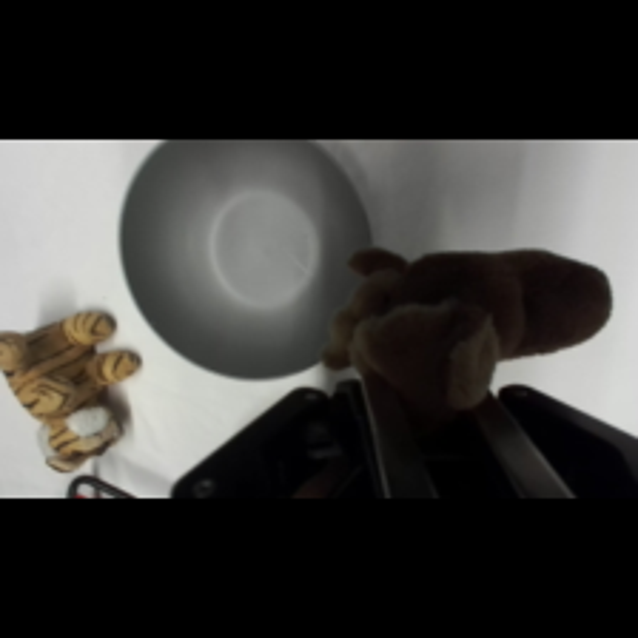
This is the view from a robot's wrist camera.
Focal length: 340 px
The striped tan animal at (64, 383) has a depth from the camera of 10.9 inches.
The bowl at (246, 257) has a depth from the camera of 11.4 inches.
The spot at pixel (274, 391) has a depth from the camera of 12.7 inches.
The spot at pixel (437, 163) has a depth from the camera of 10.1 inches.
The spot at pixel (348, 209) has a depth from the camera of 10.4 inches.
